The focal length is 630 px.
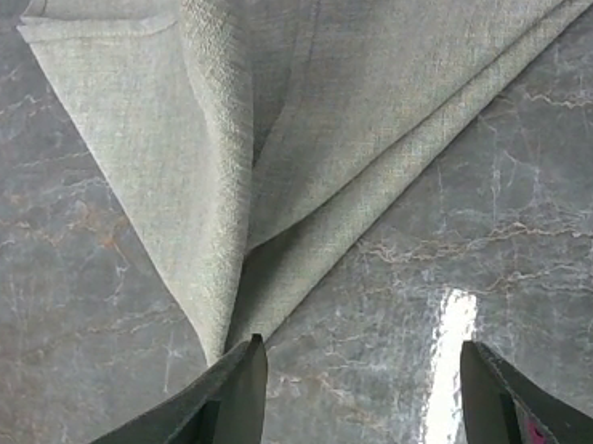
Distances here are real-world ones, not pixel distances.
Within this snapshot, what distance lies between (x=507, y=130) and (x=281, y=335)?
0.14 m

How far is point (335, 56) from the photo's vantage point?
0.957 feet

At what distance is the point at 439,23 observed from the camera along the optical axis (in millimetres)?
252

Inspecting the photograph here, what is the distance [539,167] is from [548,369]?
0.254 feet

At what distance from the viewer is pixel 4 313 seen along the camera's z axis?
42.8 centimetres

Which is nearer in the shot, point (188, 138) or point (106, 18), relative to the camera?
point (188, 138)

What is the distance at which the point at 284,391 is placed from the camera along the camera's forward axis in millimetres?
292

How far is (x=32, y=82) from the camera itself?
0.43m

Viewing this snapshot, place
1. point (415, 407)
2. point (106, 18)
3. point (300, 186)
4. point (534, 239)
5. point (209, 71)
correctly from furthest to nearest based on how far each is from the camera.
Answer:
point (106, 18), point (300, 186), point (415, 407), point (534, 239), point (209, 71)

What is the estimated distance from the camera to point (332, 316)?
28.2 centimetres

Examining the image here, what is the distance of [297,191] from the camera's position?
10.97 inches

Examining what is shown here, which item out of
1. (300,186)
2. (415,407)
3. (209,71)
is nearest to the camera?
(209,71)

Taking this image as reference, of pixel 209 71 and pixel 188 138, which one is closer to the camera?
pixel 209 71

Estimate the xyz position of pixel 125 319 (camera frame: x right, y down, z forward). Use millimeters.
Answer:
(-94, 55, 358)

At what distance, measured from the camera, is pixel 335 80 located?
289mm

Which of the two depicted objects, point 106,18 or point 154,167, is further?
point 106,18

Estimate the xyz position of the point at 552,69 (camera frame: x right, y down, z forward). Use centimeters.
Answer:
(9.9, -5.9, 23.7)

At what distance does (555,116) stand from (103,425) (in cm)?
28.9

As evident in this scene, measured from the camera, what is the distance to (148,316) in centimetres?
34.8

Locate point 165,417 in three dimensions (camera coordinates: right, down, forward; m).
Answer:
(-0.021, 0.031, 0.100)

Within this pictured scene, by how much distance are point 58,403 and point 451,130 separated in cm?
28.5

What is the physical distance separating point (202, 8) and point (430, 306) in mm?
147

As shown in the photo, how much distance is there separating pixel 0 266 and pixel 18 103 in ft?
0.36
